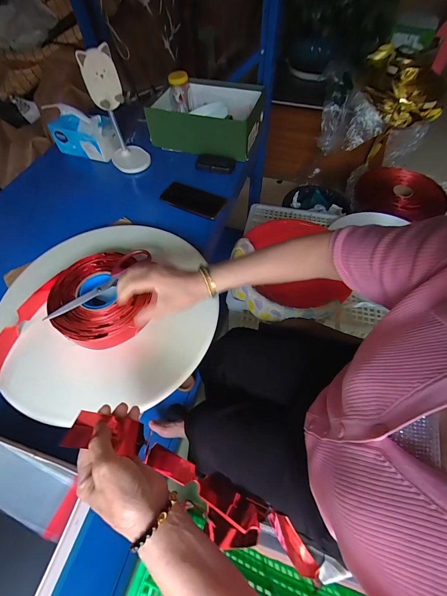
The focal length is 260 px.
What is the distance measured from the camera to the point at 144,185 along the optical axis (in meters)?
0.811

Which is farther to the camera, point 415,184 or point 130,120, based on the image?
point 415,184

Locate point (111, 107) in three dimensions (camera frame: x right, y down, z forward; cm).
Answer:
(-28.3, -48.3, 67.3)

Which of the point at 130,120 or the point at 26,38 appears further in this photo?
the point at 26,38

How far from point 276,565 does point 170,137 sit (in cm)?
101.8

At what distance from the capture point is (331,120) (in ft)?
3.985

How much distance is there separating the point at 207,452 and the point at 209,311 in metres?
0.274

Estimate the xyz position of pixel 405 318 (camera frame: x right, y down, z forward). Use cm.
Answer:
(18.2, 2.1, 26.5)

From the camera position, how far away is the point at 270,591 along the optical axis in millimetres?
565

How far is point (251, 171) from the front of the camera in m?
1.035

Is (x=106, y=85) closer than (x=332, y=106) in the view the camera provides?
Yes

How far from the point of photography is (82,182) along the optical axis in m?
0.825

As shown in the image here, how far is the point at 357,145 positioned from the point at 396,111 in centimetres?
17.0

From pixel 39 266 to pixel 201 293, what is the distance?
40.8 centimetres

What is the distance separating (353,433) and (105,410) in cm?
26.4

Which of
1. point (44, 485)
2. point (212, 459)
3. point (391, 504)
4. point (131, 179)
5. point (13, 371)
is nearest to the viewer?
point (391, 504)

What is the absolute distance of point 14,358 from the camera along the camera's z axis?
43.8cm

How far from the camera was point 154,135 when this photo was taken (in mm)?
789

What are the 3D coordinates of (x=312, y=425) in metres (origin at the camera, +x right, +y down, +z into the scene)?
(0.125, 0.179, 0.370)

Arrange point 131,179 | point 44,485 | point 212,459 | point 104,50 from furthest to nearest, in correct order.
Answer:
point 131,179 → point 104,50 → point 212,459 → point 44,485

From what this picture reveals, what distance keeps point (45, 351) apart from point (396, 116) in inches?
56.79

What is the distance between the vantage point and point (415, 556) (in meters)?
0.188

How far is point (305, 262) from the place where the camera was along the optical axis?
382 mm
